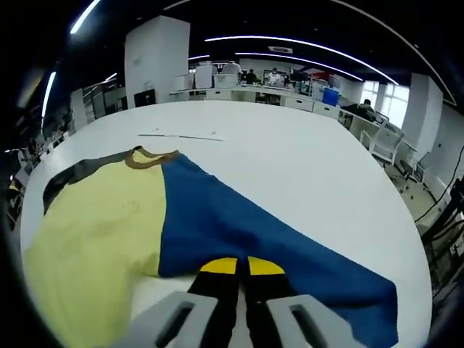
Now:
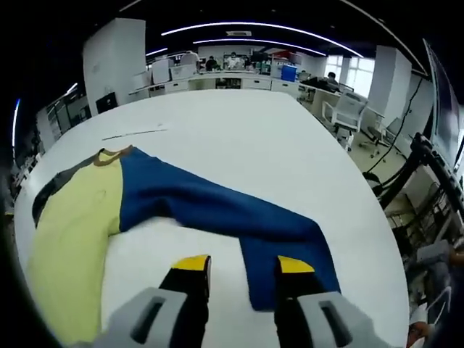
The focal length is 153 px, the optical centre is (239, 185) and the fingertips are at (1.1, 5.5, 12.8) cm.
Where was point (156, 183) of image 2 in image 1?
[215, 214]
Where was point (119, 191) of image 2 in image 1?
[160, 210]
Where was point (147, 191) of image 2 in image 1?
[203, 223]
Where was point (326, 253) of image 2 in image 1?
[394, 322]
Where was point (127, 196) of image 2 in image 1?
[171, 220]
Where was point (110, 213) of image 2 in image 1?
[144, 242]
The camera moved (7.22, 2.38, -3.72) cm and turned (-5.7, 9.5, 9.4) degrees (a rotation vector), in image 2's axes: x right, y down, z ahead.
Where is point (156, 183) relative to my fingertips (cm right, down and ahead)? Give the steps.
Same point in image 1: (215, 214)
Lens distortion: too large to triangulate
Depth ≈ 20.0 cm
Right of the camera ≈ -12.1 cm
Down from the camera ≈ -0.3 cm
From the fingertips = (right, down, depth) - fingertips = (-12.1, -0.3, 20.0) - (1.1, 5.5, 12.8) = (-13.2, -5.8, 7.2) cm
Between the fingers? no
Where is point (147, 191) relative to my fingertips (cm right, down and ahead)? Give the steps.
Same point in image 1: (203, 223)
Lens distortion: too large to triangulate
Depth ≈ 18.9 cm
Right of the camera ≈ -13.0 cm
Down from the camera ≈ 0.7 cm
From the fingertips = (right, down, depth) - fingertips = (-13.0, 0.7, 18.9) - (1.1, 5.5, 12.8) = (-14.1, -4.8, 6.1) cm
Between the fingers? no
